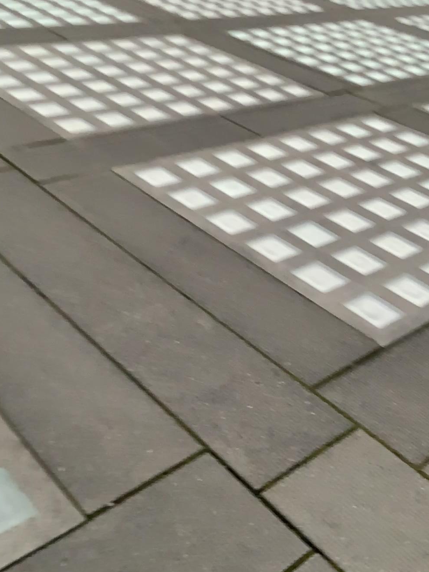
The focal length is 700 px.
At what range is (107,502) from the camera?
5.84ft

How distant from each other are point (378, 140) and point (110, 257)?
234cm

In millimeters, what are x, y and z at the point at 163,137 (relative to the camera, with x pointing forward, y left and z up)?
(3962, 296, 856)

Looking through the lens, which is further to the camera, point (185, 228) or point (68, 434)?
point (185, 228)

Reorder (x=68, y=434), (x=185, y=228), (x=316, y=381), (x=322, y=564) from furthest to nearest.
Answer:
1. (x=185, y=228)
2. (x=316, y=381)
3. (x=68, y=434)
4. (x=322, y=564)

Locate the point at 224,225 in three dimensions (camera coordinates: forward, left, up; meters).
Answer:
(3.17, -0.05, 0.28)

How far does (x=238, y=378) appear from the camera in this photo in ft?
7.43

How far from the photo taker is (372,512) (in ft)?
6.12

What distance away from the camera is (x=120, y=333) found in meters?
2.39

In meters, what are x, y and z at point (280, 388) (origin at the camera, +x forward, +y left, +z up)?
(2.25, -0.21, -0.33)

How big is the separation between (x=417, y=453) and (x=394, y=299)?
85 centimetres

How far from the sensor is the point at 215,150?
3.90m

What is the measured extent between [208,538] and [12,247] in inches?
59.4

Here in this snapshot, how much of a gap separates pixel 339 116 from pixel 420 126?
1.94 ft

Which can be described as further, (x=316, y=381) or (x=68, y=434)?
(x=316, y=381)

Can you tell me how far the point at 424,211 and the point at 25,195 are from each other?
200 centimetres

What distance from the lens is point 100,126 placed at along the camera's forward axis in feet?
13.0

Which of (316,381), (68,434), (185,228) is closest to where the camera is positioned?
(68,434)

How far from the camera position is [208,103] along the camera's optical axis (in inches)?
179

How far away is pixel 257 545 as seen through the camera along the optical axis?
1.74 m

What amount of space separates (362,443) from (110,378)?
0.79 meters

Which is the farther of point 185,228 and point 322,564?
point 185,228

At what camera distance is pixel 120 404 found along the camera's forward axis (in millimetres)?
2092
